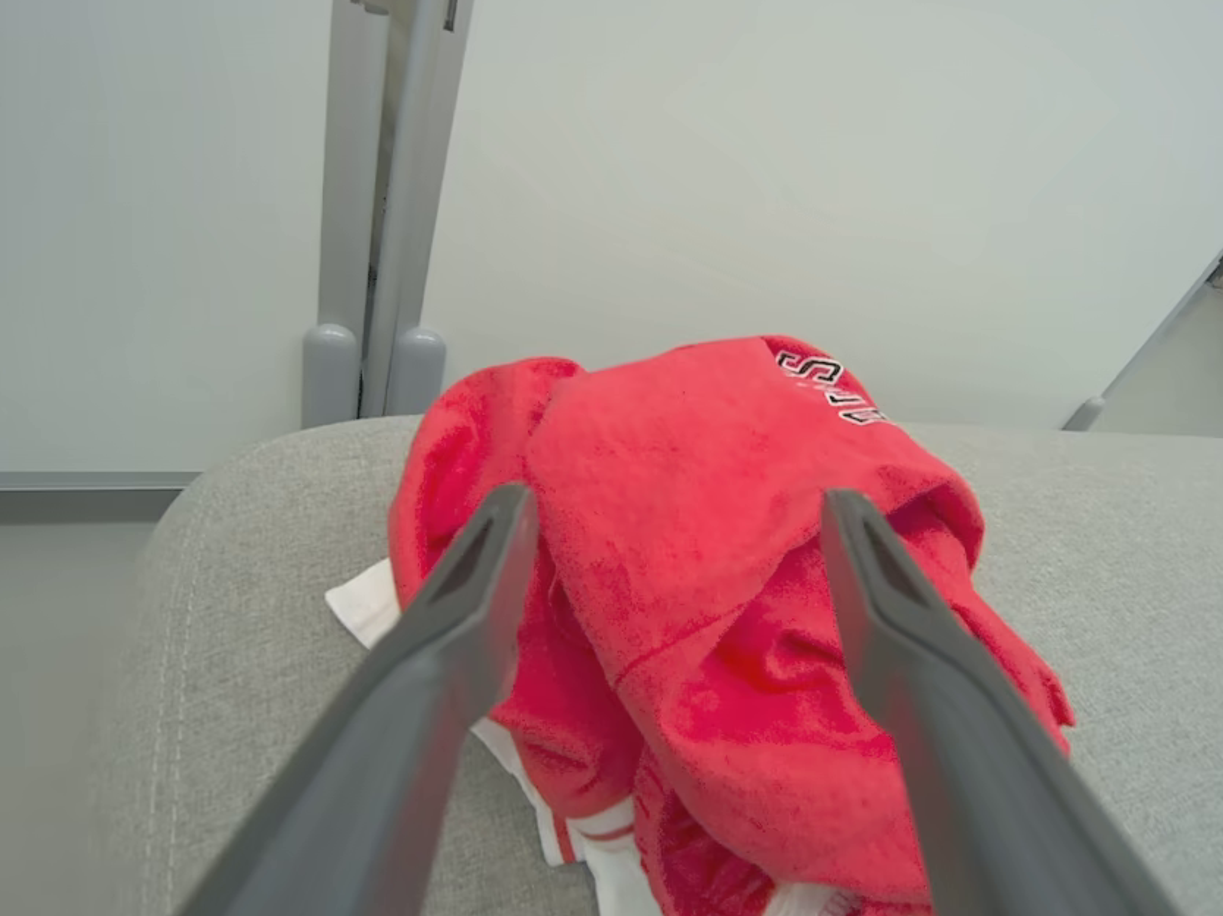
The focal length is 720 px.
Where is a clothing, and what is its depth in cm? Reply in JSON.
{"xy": [681, 708], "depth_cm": 15.2}
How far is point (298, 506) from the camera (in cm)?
29.6
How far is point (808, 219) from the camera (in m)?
0.671
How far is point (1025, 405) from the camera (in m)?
1.004
